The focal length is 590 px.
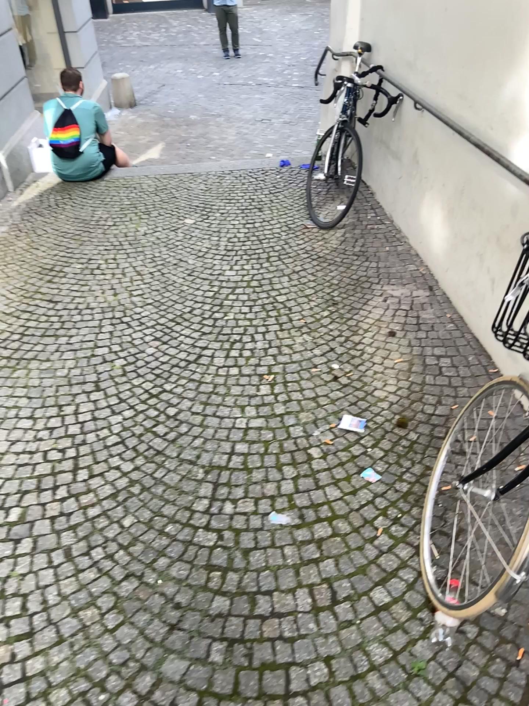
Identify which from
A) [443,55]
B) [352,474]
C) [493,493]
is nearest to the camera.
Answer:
[493,493]

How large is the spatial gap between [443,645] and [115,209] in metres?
3.82

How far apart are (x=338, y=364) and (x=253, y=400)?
1.50 ft

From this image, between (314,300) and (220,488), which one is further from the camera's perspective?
(314,300)

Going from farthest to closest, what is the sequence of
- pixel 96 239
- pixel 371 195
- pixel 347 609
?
pixel 371 195 > pixel 96 239 > pixel 347 609

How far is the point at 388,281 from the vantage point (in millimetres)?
3336

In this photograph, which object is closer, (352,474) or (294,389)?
(352,474)

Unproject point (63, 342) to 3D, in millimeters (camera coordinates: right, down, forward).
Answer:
(-1002, -17, 2939)

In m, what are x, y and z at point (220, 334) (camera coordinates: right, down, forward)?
(-0.22, -0.06, 2.98)

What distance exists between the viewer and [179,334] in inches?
118

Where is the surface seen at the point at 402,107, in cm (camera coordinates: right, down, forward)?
(85, -146, 360)

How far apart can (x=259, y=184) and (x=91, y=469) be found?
10.5ft

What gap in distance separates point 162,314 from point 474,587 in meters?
2.04

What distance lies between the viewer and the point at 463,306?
2.85 meters

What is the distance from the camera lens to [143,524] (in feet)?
6.51

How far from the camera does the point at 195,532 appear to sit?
195 centimetres

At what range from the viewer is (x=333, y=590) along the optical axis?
1.75 meters

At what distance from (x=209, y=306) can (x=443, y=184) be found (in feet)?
4.54

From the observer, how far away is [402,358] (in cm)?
271

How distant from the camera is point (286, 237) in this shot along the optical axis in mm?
3938

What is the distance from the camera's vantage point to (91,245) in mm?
3945

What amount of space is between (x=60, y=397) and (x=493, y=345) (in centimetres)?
188

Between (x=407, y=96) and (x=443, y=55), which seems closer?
(x=443, y=55)
